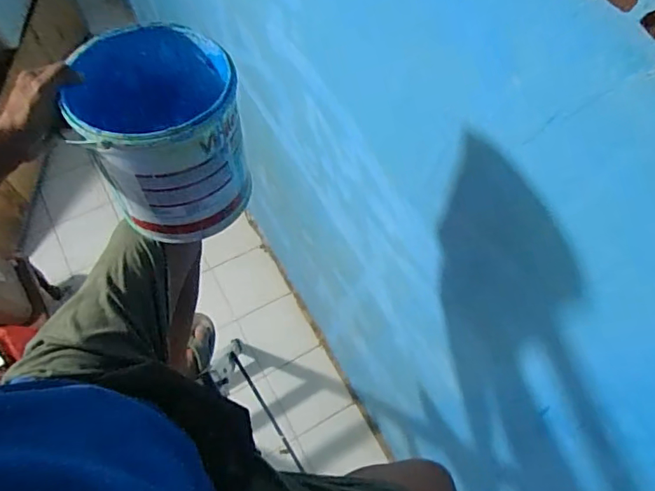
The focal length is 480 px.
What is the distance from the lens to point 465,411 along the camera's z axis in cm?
126.4

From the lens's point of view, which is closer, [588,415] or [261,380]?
[588,415]

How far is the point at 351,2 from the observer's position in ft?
4.101

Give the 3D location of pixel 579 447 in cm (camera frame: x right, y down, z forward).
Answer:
(44.8, 36.0, 84.8)

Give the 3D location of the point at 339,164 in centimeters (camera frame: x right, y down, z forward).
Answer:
(3.0, -20.8, 121.9)

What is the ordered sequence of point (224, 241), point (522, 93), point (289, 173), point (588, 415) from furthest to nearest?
point (224, 241)
point (289, 173)
point (588, 415)
point (522, 93)

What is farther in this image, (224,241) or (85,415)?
(224,241)

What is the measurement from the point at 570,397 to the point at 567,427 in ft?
0.270

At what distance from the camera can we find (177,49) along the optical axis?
1.895 feet

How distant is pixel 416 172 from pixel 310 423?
1666 mm

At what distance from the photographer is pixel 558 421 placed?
875 millimetres

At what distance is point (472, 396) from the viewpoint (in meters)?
1.162

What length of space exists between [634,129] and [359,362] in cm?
182.7

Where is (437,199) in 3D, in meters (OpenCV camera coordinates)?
(0.209, -0.088, 0.907)

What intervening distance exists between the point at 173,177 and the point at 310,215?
147.2 cm

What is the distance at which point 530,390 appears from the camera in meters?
0.911

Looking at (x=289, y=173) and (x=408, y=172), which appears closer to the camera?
(x=408, y=172)

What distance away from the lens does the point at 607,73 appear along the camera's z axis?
48.2 centimetres

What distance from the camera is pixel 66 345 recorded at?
55.1 centimetres

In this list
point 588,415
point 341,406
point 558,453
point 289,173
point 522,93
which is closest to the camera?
point 522,93

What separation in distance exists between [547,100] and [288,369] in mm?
2012

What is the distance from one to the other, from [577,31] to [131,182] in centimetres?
50.2

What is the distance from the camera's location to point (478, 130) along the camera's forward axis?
2.338 feet
